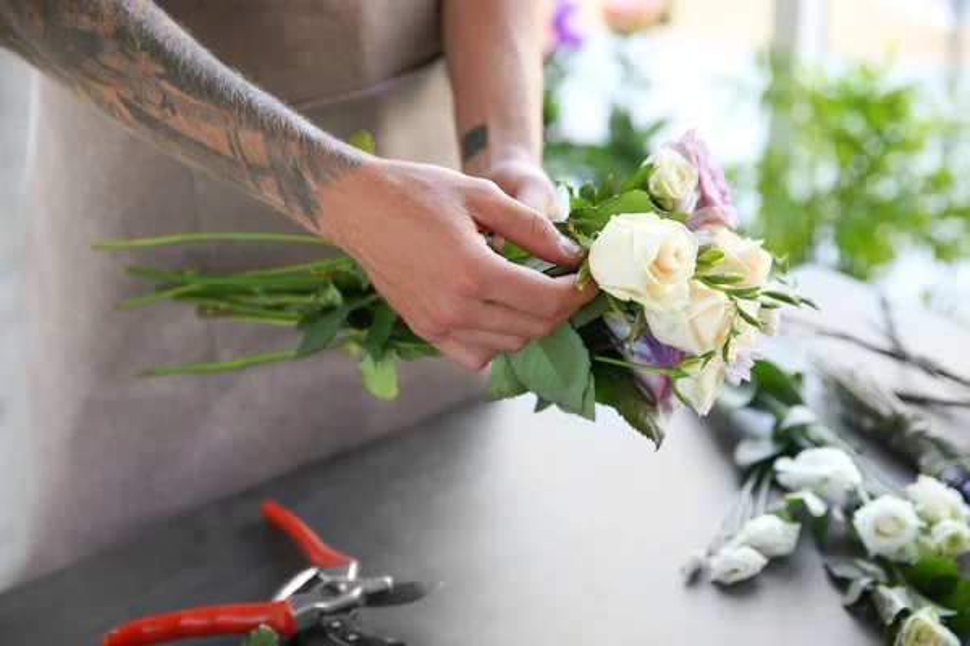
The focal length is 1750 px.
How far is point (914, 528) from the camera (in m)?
1.14
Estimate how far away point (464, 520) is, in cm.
122.3
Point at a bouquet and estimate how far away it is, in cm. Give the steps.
Position in the image: (582, 364)
Edges: (122, 306), (805, 301)
Size in pixels = sqrt((805 - 122)^2 + (306 - 301)^2) = 683 px
Actual size ≈ 41.0 cm
Distance = focal length * actual size / size in pixels = 1750 * 41.0 / 683 = 105.1 cm
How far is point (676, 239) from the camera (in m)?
0.97
